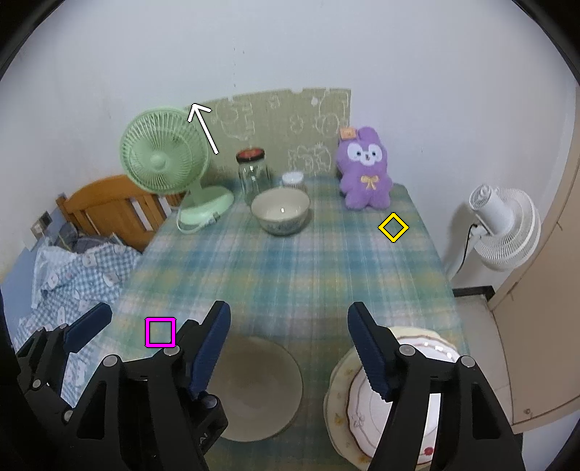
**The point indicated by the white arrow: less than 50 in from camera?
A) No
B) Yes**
B)

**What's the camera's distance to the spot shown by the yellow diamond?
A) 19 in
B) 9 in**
A)

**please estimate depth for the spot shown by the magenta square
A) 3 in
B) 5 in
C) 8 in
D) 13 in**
D)

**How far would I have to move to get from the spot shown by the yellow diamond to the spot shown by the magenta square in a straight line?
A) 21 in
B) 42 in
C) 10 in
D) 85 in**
A)

